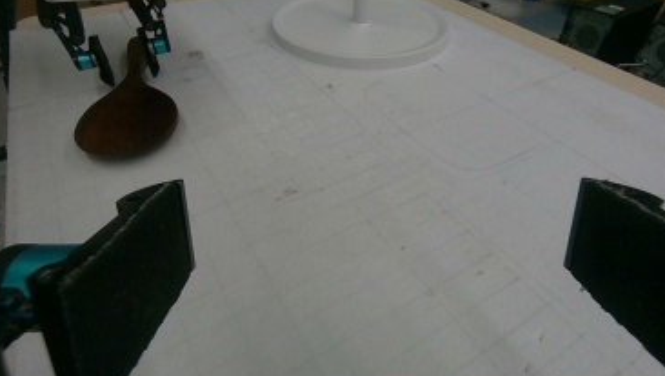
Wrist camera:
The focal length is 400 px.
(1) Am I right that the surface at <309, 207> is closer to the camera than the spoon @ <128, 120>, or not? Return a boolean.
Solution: True
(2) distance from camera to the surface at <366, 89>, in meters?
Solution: 0.360 m.
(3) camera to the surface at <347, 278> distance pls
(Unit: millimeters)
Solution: 212 mm or so.
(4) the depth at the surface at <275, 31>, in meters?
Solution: I'd estimate 0.433 m.
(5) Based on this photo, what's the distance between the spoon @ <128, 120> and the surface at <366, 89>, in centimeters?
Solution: Roughly 20.1 cm in a straight line.
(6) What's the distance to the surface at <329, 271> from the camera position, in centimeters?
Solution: Looks like 21.6 cm.
